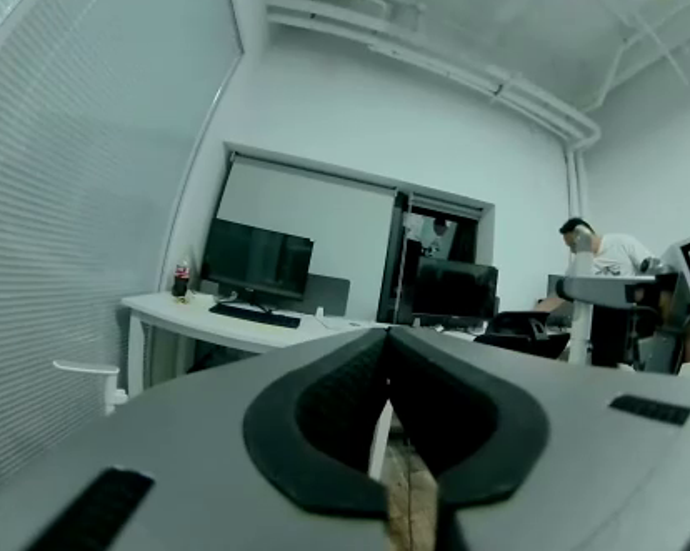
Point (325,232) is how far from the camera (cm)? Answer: 176.6
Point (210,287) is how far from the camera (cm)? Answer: 160.7
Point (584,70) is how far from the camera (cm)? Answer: 128.9
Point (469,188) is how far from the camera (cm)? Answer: 175.5
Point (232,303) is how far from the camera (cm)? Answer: 145.4
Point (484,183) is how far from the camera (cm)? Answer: 177.5
